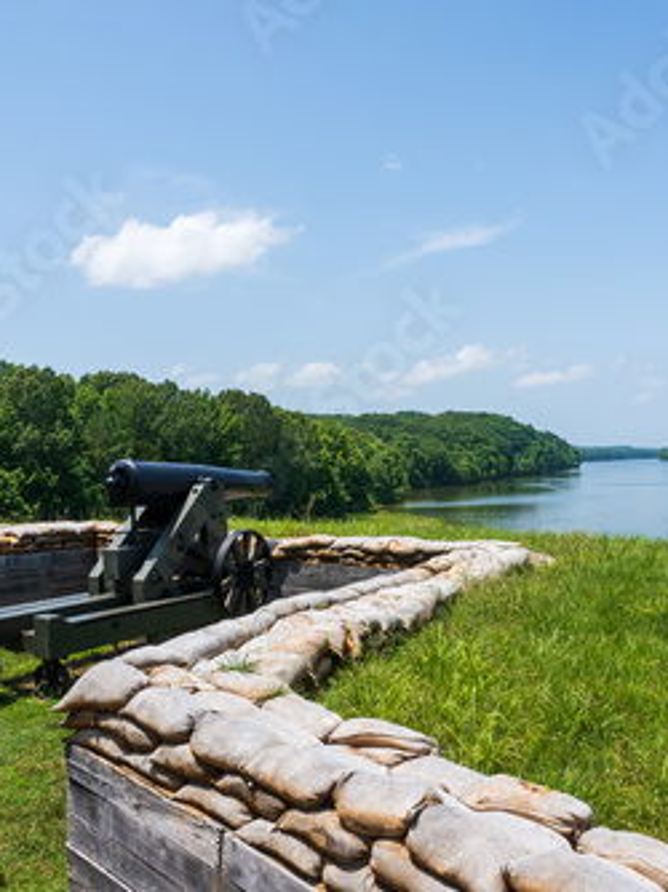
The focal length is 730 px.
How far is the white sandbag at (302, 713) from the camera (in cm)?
294.3
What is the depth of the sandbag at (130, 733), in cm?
296.9
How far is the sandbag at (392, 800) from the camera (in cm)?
207.6
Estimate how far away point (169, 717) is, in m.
2.87
